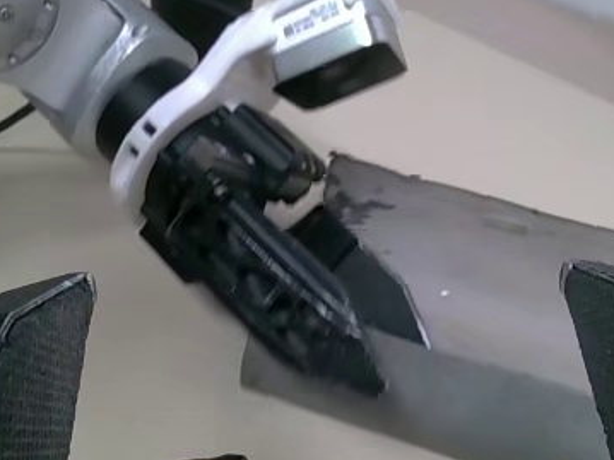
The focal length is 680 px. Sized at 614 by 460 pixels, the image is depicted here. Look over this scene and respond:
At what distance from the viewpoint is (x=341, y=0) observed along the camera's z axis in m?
0.211

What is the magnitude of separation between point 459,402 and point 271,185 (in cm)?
9.7

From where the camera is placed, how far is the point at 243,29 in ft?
0.715

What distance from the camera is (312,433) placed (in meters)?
0.225

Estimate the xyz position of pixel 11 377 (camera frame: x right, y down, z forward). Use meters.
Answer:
(-0.031, 0.016, 0.069)

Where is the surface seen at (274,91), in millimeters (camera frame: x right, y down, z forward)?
(-11, -46, 228)

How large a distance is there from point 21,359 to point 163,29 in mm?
201

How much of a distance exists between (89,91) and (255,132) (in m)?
0.066

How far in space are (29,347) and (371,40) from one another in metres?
0.162

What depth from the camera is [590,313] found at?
0.097m

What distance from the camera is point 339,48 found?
0.213m

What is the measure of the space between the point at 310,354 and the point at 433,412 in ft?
0.161

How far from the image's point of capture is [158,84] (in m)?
0.242

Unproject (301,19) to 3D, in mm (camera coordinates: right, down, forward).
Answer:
(-2, -66, 215)

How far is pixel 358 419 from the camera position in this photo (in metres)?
0.230

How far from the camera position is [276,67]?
219mm

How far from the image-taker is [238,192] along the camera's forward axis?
0.711ft

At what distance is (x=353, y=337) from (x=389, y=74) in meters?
0.090
